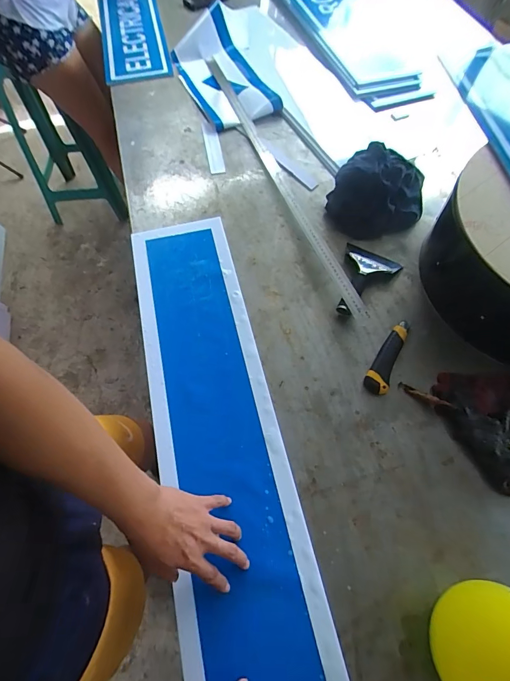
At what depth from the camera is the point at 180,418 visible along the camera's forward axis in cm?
61.2

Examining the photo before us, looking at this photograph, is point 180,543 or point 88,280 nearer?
point 180,543

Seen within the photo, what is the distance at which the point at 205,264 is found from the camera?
0.76 metres

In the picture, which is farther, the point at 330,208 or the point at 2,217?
the point at 2,217

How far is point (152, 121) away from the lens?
3.193 feet

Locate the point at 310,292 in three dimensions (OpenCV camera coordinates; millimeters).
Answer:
(112, -97, 731)

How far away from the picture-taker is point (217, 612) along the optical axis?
482mm

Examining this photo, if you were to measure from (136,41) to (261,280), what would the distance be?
0.97 meters

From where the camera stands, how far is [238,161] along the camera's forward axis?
934mm

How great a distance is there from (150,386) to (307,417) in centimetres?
27.7

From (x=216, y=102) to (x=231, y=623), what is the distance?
1.20 meters

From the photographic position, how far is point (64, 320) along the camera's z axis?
5.133 feet

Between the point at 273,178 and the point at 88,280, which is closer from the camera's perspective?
the point at 273,178

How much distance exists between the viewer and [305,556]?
51.5 centimetres

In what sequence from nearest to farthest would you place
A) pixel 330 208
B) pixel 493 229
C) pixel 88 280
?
pixel 493 229
pixel 330 208
pixel 88 280

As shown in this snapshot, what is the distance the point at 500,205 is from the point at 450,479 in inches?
17.88

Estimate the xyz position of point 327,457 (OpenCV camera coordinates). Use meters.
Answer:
(0.115, 0.186, 0.579)

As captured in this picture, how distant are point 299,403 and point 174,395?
216mm

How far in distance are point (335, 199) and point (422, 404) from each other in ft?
1.57

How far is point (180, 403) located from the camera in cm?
62.4

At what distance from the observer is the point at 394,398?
2.035 ft

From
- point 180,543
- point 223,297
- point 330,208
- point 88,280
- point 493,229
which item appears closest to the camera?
point 180,543

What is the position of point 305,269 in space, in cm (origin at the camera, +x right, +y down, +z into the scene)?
(10.5, -14.6, 75.5)
